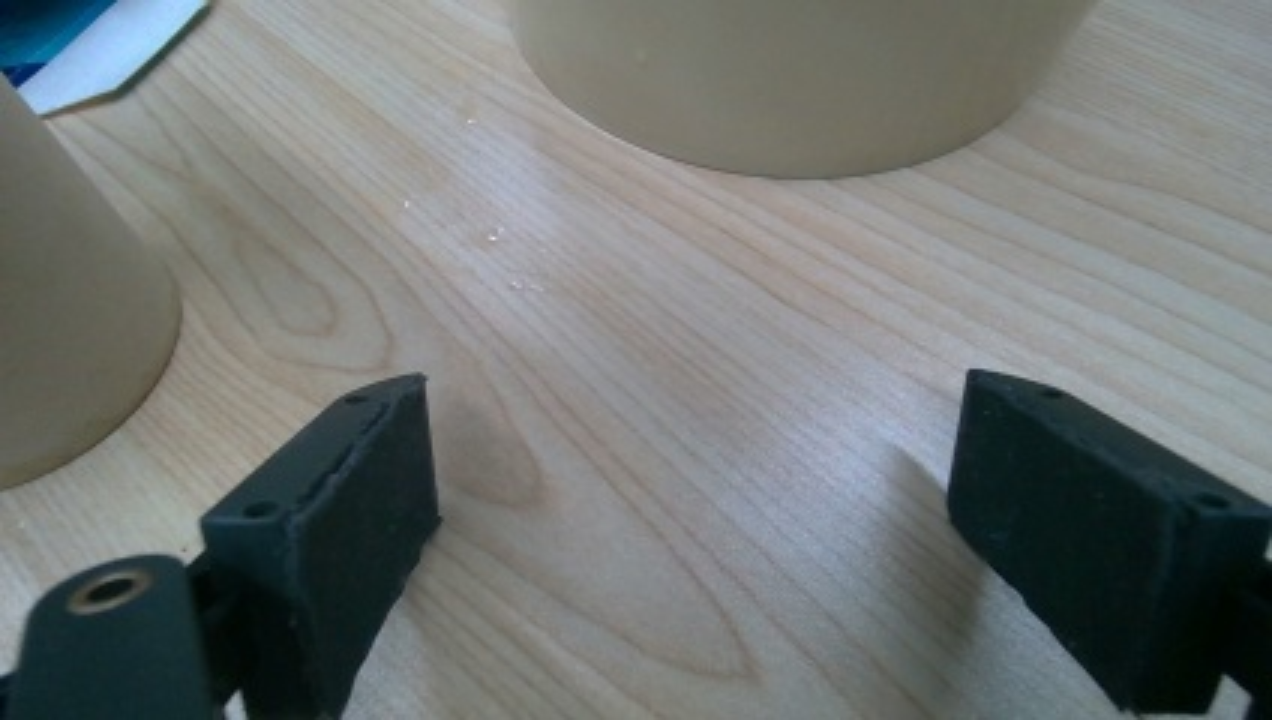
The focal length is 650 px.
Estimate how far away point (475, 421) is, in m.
0.11
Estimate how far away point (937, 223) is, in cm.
12.8
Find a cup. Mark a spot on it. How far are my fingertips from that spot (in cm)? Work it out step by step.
Where the fingertips would meet: pixel (686, 397), depth ~ 11.2 cm
Cup: pixel (784, 88), depth ~ 11.4 cm
Ahead = object depth - fingertip depth = 11.4 - 11.2 = 0.2 cm
Right of the fingertips ~ 1.7 cm
Down from the fingertips ~ -5.4 cm
Distance = sqrt(ahead**2 + right**2 + down**2) = sqrt(0.2**2 + 1.7**2 + (-5.4)**2) = 5.7 cm
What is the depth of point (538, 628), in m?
0.09
